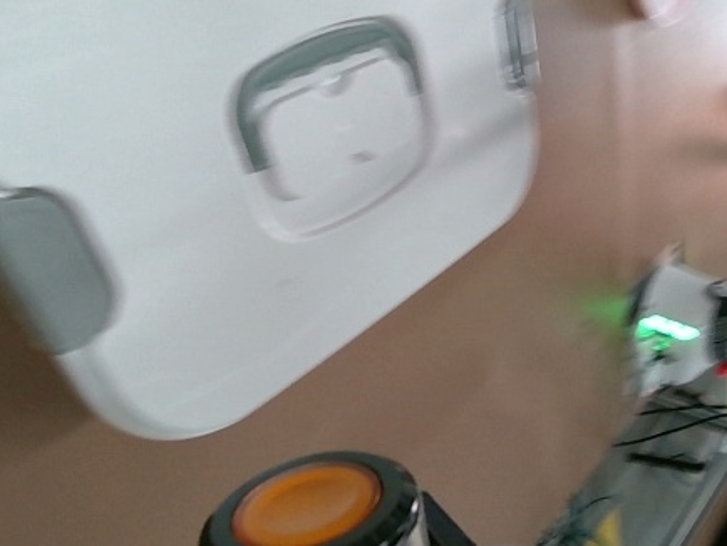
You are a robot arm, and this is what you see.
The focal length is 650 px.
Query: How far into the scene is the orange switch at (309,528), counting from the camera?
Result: roughly 10.2 cm
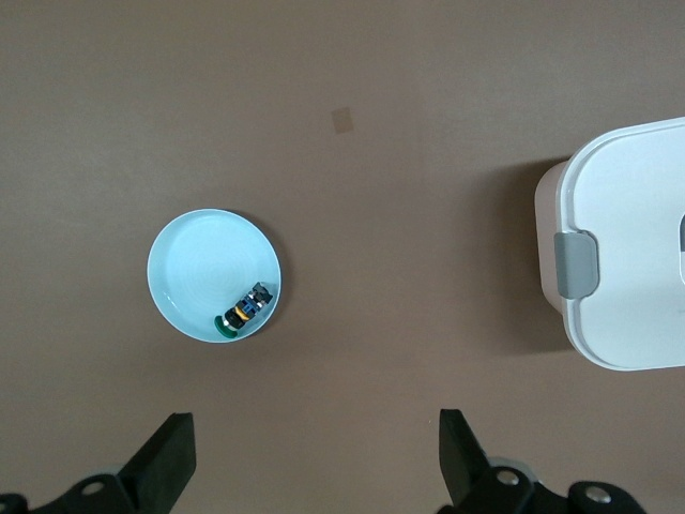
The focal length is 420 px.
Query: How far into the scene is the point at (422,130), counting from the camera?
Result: roughly 52.5 cm
